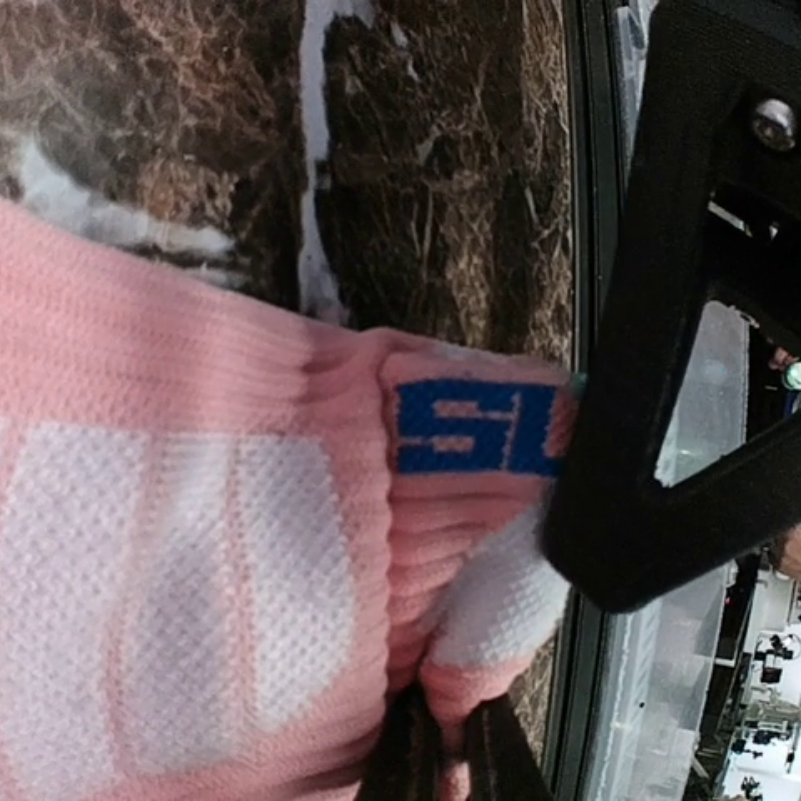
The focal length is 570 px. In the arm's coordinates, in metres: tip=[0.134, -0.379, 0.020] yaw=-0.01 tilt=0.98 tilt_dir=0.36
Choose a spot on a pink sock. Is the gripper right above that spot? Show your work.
Pink sock: pixel (169, 551)
Where the gripper would land: (400, 685)
Gap right in the picture ≈ -0.044 m
Gap up in the picture ≈ 0.043 m
Picture right, in the arm's axes = (cos(yaw), sin(yaw)) = (cos(-0.01), sin(-0.01)) = (1.000, -0.010)
Picture up, in the arm's axes = (-sin(yaw), cos(yaw)) = (0.010, 1.000)
Move = gap right × picture right + gap up × picture up = -0.044 × (1.000, -0.010) + 0.043 × (0.010, 1.000) = (-0.044, 0.043) m
Target = tip + move = (0.134, -0.379) + (-0.044, 0.043) = (0.090, -0.336) m
Distance to move = √((-0.044)² + 0.043²) = 0.062 m
Lined up (within 0.02 m)? 0.062 ≥ 0.02, so no
